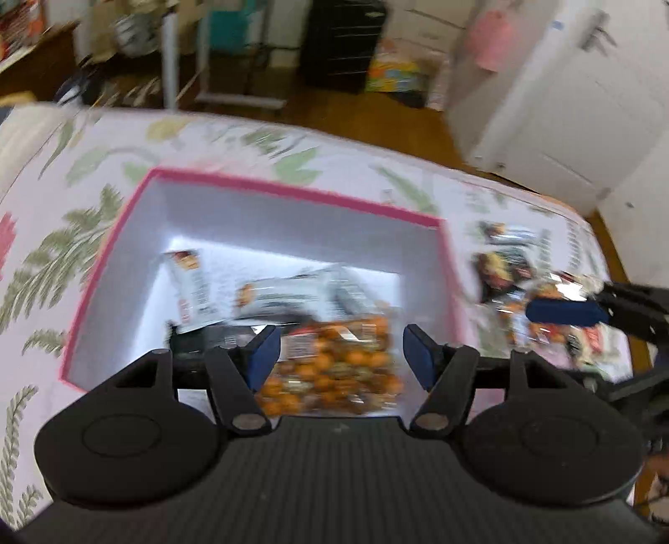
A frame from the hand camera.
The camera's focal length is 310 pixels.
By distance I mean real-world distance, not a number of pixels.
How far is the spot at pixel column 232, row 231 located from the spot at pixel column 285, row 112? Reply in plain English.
The distance from the spot at pixel column 232, row 231 to the spot at pixel column 285, row 112 is 1.10m.

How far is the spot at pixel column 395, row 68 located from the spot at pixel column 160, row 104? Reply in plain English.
The distance from the spot at pixel column 395, row 68 to the spot at pixel column 160, row 104 is 1.19m.

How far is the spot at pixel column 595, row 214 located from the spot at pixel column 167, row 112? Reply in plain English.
The distance from the spot at pixel column 595, row 214 to the spot at pixel column 167, row 112 is 2.15m.

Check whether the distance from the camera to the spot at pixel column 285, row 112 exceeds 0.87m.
Yes.

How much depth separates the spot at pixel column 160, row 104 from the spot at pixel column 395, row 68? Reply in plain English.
Seen from the camera, the spot at pixel column 395, row 68 lies further off than the spot at pixel column 160, row 104 by about 0.39m.

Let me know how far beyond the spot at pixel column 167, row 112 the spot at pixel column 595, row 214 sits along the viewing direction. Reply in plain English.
From the camera, the spot at pixel column 595, row 214 is more distant than the spot at pixel column 167, row 112 by 0.99m.

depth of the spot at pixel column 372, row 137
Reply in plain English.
The depth of the spot at pixel column 372, row 137 is 1.28m.

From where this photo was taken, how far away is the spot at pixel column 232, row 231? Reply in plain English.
From the look of it, the spot at pixel column 232, row 231 is 0.32m from the camera.

